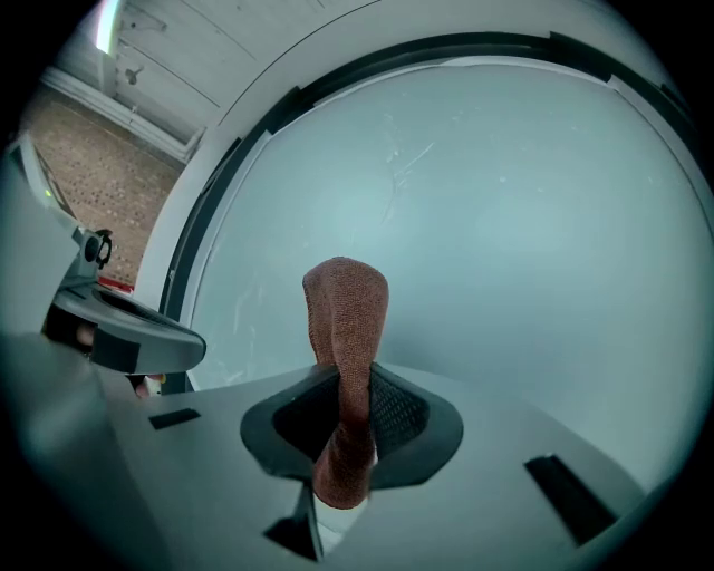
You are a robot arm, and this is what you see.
If you measured straight from the spot at pixel [456, 355] to the spot at pixel [402, 315] with a ruler, what would you get?
=> ~6.8 cm
If you measured straight from the spot at pixel [476, 349] to the spot at pixel [428, 357] with a ruler, what would you get?
=> ~4.7 cm
If you measured straight from the spot at pixel [225, 380] to the spot at pixel [484, 259] with a ruler, what would you get?
=> ~54.1 cm
Tell me whether the spot at pixel [456, 355] is closer to the camera than the spot at pixel [471, 216]. Answer yes or no.
=> yes
Of the spot at pixel [225, 380] and the spot at pixel [428, 357], which sits deeper in the scene?
=> the spot at pixel [225, 380]
